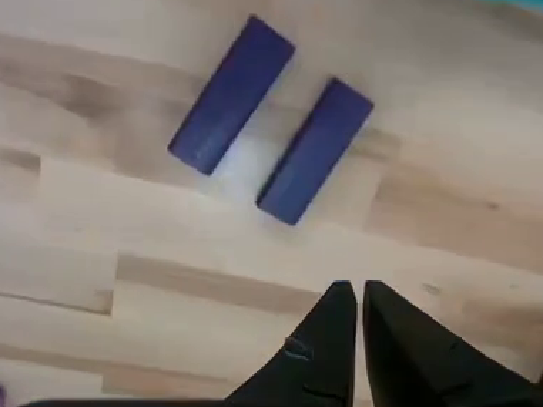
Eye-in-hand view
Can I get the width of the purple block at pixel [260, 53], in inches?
Best guess: 0.9 in.
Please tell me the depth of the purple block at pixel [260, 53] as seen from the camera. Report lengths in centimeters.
Somewhere near 21.2 cm.
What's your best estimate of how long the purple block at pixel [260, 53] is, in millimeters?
Best guess, 75 mm.
